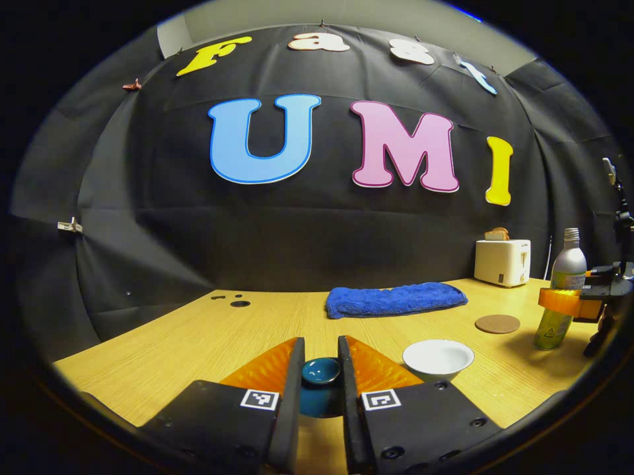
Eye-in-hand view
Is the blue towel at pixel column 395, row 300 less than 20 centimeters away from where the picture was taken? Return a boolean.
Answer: false
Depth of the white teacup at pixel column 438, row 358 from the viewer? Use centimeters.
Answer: 17.4 centimeters
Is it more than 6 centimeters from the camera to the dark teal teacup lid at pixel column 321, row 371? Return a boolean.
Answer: true
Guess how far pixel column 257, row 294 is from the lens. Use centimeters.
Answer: 61.4 centimeters
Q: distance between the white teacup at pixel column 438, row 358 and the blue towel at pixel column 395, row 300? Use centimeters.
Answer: 28.5 centimeters
